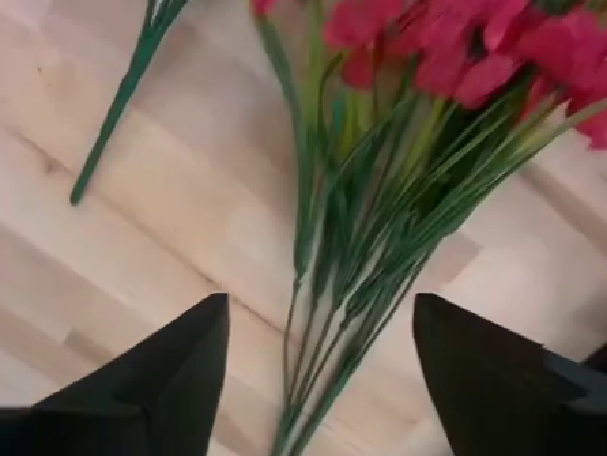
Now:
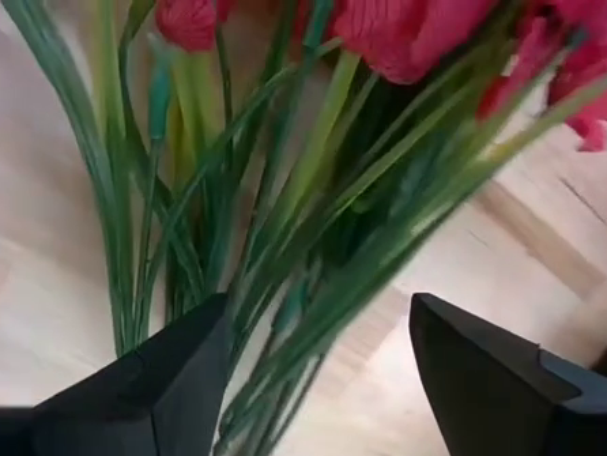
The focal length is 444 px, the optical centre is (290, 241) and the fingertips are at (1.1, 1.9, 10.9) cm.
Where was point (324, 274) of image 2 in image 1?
[419, 218]
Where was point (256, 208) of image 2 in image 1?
[383, 176]
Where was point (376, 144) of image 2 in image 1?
[455, 142]
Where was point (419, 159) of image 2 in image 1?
[485, 151]
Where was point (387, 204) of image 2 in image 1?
[461, 178]
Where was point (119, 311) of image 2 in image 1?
[299, 230]
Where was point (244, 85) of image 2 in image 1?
[384, 105]
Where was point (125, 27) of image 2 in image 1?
[325, 72]
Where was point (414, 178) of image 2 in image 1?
[481, 163]
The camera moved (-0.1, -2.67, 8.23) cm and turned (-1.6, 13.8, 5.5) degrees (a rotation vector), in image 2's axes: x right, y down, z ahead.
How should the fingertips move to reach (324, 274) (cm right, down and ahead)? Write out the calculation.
Same point in image 1: (419, 218)
Lens distortion: small
Corrected for the turn = (419, 218) rotated by (1.6, -13.8, -5.5) degrees = (306, 200)
Parallax in y = 200 - 274 = -74 px
Pixels from centre = 200 - 241 = -41 px
Depth = (focal length * move down - pixels from centre * move ahead) / parallax = (444 * (-2.67) - (-41) * 8.23) / (-74) = (-1185.48 - (-337.43)) / (-74) = -848.05 / (-74) = 11.5 cm
Right of the camera = (x - centre x) * depth / focal length = (324 - 290) * 11.5 / 444 = 0.9 cm
Down from the camera = (y - centre y) * depth / focal length = (274 - 241) * 11.5 / 444 = 0.9 cm
Offset = (right, down, depth) - fingertips = (0.9, 0.9, 11.5) - (1.1, 1.9, 10.9) = (-0.2, -1.0, 0.6) cm
Is that point where the fingertips would close? maybe
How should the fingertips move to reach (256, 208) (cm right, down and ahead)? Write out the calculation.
Same point in image 1: (383, 176)
Lens distortion: small
Corrected for the turn = (383, 176) rotated by (1.6, -13.8, -5.5) degrees = (268, 161)
Parallax in y = 161 - 208 = -47 px
Pixels from centre = 161 - 241 = -80 px
Depth = (focal length * move down - pixels from centre * move ahead) / parallax = (444 * (-2.67) - (-80) * 8.23) / (-47) = (-1185.48 - (-658.4)) / (-47) = -527.08 / (-47) = 11.2 cm
Right of the camera = (x - centre x) * depth / focal length = (256 - 290) * 11.2 / 444 = -0.9 cm
Down from the camera = (y - centre y) * depth / focal length = (208 - 241) * 11.2 / 444 = -0.8 cm
Offset = (right, down, depth) - fingertips = (-0.9, -0.8, 11.2) - (1.1, 1.9, 10.9) = (-2.0, -2.7, 0.3) cm
Is that point where the fingertips would close? no
